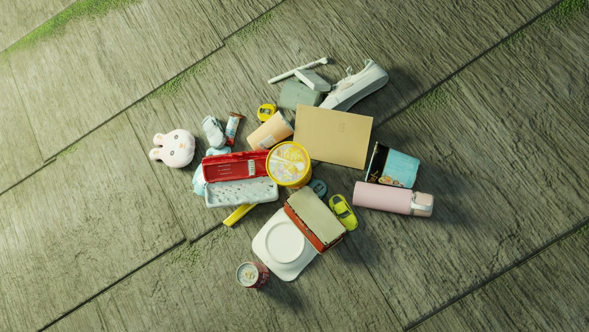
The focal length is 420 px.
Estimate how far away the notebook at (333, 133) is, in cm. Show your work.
Edge pixels: (294, 128), (369, 142)
Real span ~ 21.0 cm
Span in the image = sqrt((369 - 294)**2 + (142 - 128)**2) = 76 px
Depth = focal length * real span / span in the image = 420 * 21.0 / 76 = 116.1 cm
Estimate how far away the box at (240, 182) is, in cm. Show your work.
Edge pixels: (204, 193), (277, 185)
Real span ~ 20.4 cm
Span in the image = sqrt((277 - 204)**2 + (193 - 185)**2) = 73 px
Depth = focal length * real span / span in the image = 420 * 20.4 / 73 = 117.4 cm
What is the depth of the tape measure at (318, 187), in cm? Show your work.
Edge pixels: (312, 179), (326, 194)
Real span ~ 5.6 cm
Span in the image = sqrt((326 - 312)**2 + (194 - 179)**2) = 21 px
Depth = focal length * real span / span in the image = 420 * 5.6 / 21 = 112.0 cm
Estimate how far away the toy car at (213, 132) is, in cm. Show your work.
Edge pixels: (207, 116), (221, 148)
Real span ~ 10.3 cm
Span in the image = sqrt((221 - 207)**2 + (148 - 116)**2) = 35 px
Depth = focal length * real span / span in the image = 420 * 10.3 / 35 = 123.6 cm
